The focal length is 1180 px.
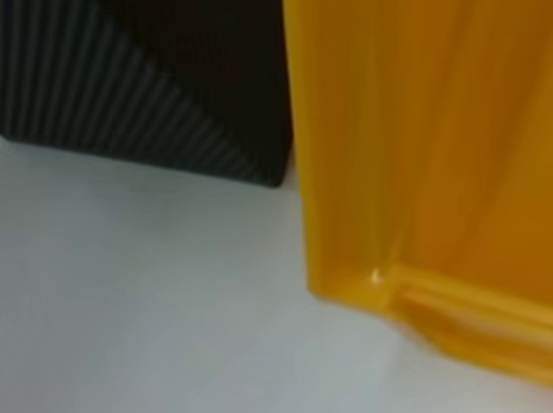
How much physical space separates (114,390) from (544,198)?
101 mm

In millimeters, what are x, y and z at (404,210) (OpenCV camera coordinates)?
(21, 1, 191)

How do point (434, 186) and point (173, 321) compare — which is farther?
point (173, 321)

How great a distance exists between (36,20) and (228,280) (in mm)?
87

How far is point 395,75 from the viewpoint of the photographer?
0.558ft

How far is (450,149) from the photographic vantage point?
0.210 meters

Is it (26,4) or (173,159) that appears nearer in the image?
(26,4)

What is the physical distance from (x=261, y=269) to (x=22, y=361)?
0.186 feet

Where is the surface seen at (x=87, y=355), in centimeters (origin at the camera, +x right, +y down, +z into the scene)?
(-4.1, 3.2, 26.5)

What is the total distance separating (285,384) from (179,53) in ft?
0.267

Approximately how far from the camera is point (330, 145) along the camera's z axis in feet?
0.560

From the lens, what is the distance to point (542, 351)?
0.200m

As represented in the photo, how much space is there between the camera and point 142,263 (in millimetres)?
268

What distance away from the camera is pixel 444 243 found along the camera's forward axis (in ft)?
0.727

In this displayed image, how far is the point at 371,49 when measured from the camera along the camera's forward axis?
161mm

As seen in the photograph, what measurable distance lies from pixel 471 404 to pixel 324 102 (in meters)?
0.099

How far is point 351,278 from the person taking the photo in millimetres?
191

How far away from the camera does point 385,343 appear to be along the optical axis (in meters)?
0.248

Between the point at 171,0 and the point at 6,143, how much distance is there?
3.98 inches

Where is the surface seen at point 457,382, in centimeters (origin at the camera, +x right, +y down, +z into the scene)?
(3.7, 3.6, 24.2)

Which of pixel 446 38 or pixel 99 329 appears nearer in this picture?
pixel 446 38
